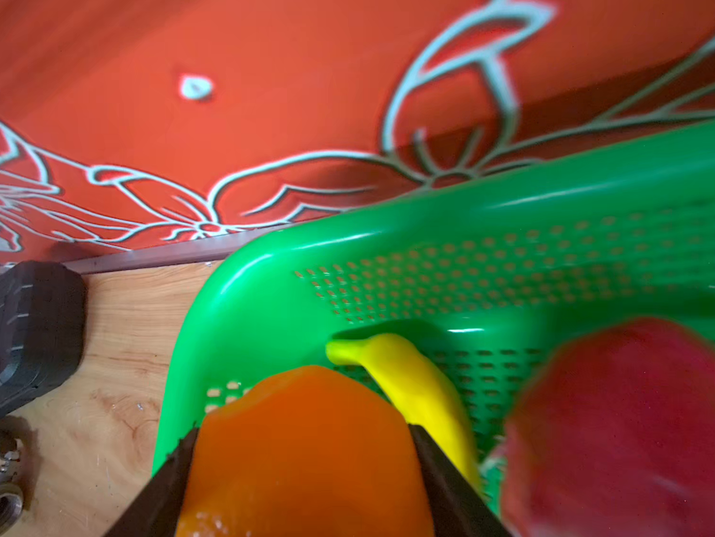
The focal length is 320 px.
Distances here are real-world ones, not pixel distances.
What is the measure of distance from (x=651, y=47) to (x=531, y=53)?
0.044m

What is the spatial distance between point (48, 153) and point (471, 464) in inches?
13.35

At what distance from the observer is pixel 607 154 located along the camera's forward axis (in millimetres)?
113

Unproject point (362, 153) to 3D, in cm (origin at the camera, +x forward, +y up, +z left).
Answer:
(20.9, 7.0, -0.2)

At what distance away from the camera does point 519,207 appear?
122mm

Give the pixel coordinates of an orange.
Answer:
(301, 457)

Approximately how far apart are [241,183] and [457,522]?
233mm

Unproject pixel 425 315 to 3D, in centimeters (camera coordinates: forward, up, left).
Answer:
(19.7, -2.5, -3.8)

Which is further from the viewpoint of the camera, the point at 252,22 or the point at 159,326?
the point at 159,326

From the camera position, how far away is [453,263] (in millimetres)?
153

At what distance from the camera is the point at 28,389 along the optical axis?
30.2 cm

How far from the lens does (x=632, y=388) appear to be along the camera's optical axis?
11.1cm

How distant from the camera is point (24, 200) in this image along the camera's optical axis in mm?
273

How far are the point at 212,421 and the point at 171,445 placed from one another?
0.089 metres

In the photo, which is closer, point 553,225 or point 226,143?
point 553,225

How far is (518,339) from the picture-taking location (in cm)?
19.0

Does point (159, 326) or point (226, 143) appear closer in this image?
point (226, 143)

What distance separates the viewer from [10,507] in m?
0.293
